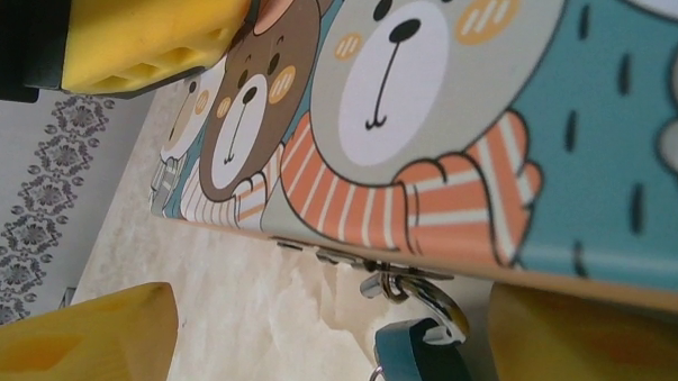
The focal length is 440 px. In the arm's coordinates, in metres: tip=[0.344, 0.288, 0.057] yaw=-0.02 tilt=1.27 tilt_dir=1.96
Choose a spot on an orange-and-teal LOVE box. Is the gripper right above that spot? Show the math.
Orange-and-teal LOVE box: pixel (499, 76)
Where the gripper would land: (424, 322)
Gap right in the picture ≈ 0.061 m
Gap up in the picture ≈ 0.004 m
Picture right, in the arm's axes = (cos(yaw), sin(yaw)) = (cos(-0.02), sin(-0.02)) = (1.000, -0.020)
Picture up, in the arm's axes = (-sin(yaw), cos(yaw)) = (0.020, 1.000)
Move = gap right × picture right + gap up × picture up = 0.061 × (1.000, -0.020) + 0.004 × (0.020, 1.000) = (0.061, 0.003) m
Goal = tip + move = (0.344, 0.288) + (0.061, 0.003) = (0.405, 0.291) m
Distance to move = √(0.061² + 0.003²) = 0.061 m
Lined up (within 0.02 m)? 0.061 ≥ 0.02, so no
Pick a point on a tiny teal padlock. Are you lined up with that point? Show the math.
Tiny teal padlock: pixel (426, 365)
Where the gripper would land: (424, 322)
Gap right in the picture ≈ -0.002 m
Gap up in the picture ≈ -0.009 m
Picture right, in the arm's axes = (cos(yaw), sin(yaw)) = (cos(-0.02), sin(-0.02)) = (1.000, -0.020)
Picture up, in the arm's axes = (-sin(yaw), cos(yaw)) = (0.020, 1.000)
Move = gap right × picture right + gap up × picture up = -0.002 × (1.000, -0.020) + (-0.009) × (0.020, 1.000) = (-0.002, -0.009) m
Goal = tip + move = (0.344, 0.288) + (-0.002, -0.009) = (0.342, 0.279) m
Distance to move = √((-0.002)² + (-0.009)²) = 0.009 m
Lined up (within 0.02 m)? 0.009 < 0.02, so yes
